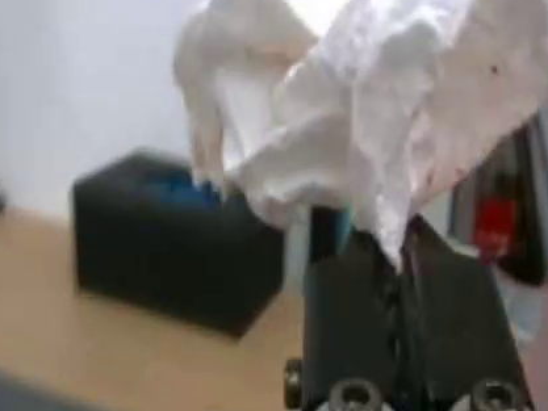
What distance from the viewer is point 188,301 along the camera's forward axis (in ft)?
2.25

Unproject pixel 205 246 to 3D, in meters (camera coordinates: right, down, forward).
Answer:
(-0.068, 0.032, 0.662)

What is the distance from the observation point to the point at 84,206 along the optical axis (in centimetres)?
71.0

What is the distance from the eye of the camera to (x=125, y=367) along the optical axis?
2.075 feet

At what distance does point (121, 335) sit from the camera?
0.68m

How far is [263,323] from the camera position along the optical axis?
0.71 meters

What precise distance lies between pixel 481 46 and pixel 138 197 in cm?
60.8

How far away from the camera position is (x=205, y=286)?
67.3 cm

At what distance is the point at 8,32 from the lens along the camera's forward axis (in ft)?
2.81

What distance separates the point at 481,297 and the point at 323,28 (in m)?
0.05

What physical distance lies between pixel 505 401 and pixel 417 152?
38 millimetres

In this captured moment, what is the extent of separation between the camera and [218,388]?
612mm

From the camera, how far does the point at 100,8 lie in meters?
0.79

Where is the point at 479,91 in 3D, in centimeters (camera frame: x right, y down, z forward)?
(3.8, -1.6, 11.5)

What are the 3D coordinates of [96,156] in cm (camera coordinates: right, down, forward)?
(-22.3, -4.6, 84.1)
